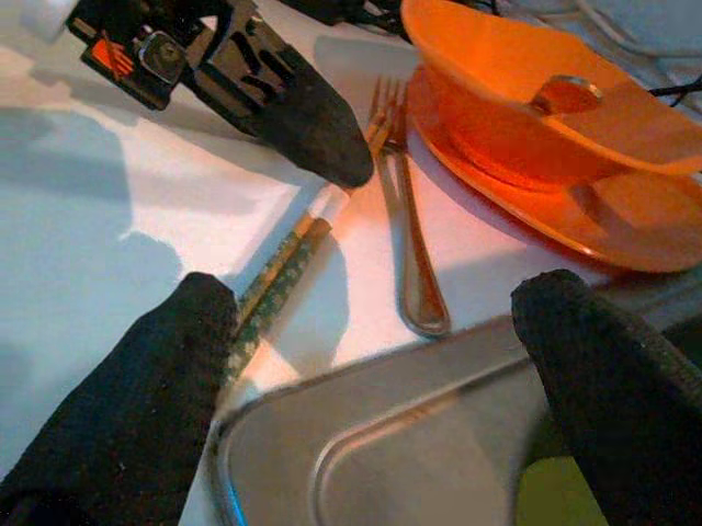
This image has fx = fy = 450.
the point at 284,186 observed depth - 21.5 cm.
measured depth of the metal fork at 407,236 - 21.3 cm.
the point at 127,296 range from camera - 15.3 cm.
range to the point at 299,172 - 22.5 cm.
